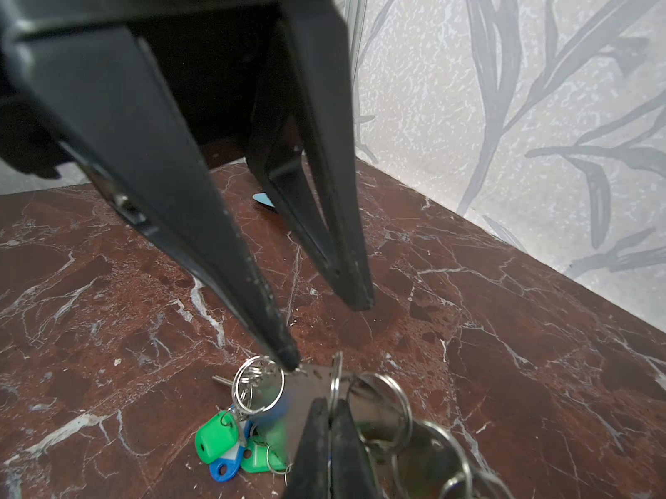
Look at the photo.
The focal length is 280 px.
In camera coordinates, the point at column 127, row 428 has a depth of 8 inches.
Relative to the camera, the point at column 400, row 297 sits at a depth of 14 inches.
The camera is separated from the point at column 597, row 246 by 17 inches.
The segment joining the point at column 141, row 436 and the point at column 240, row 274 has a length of 9 inches.
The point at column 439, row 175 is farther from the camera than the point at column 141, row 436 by 16 inches.
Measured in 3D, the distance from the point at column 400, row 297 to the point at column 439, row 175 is 14 inches.
